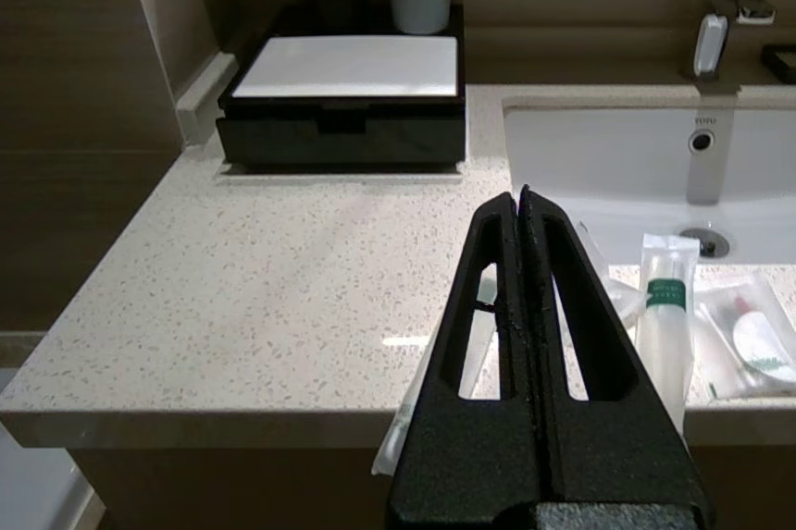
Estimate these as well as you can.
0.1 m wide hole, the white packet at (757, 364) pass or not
yes

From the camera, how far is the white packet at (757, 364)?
~37.0 cm

